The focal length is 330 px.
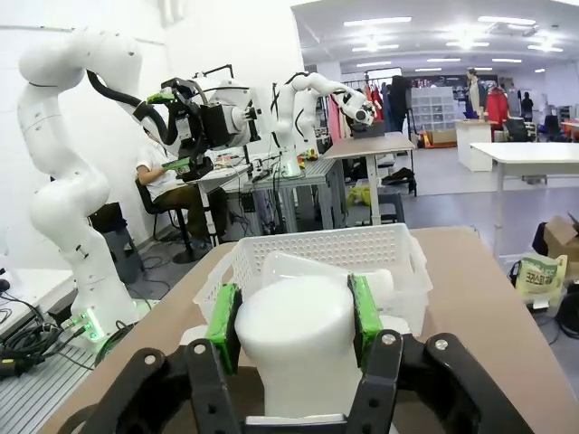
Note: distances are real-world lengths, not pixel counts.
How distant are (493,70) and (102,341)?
7.084m

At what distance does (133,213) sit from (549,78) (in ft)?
25.187

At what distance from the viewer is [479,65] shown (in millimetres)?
5135

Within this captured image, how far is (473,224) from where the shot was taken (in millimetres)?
2732

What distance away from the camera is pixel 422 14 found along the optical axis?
3.893 metres

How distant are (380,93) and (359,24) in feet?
5.592

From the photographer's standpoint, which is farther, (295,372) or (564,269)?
(564,269)

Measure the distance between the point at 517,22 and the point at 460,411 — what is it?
630.9cm

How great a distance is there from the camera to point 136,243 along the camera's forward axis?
3434 millimetres

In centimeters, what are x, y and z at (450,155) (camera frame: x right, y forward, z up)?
(317.8, 586.2, 135.3)

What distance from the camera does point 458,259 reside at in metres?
0.510

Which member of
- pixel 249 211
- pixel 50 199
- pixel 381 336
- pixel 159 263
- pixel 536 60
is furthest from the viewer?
pixel 536 60

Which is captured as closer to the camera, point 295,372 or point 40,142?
point 295,372

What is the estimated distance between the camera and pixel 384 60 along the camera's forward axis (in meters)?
5.658

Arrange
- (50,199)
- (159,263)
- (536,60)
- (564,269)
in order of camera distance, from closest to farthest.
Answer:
(50,199)
(564,269)
(159,263)
(536,60)

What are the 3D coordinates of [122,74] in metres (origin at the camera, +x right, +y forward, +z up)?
(-0.333, 0.547, 0.298)

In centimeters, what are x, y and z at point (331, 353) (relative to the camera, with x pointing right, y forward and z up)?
(1.6, 11.8, -4.9)

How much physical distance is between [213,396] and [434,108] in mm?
6892

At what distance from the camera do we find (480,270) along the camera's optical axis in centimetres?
46.0

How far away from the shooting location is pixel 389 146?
2046 mm

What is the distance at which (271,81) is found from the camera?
3.608 metres

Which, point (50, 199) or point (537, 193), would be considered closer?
point (50, 199)

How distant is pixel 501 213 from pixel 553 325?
0.680m
